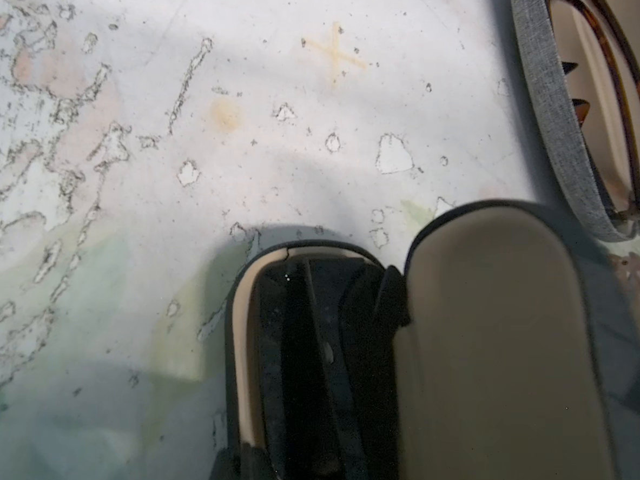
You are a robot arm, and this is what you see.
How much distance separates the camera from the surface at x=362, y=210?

15.5 centimeters

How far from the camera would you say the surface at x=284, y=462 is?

8.6 centimeters

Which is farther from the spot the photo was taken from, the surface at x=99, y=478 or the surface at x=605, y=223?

the surface at x=605, y=223

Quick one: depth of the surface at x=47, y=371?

8.2 centimeters

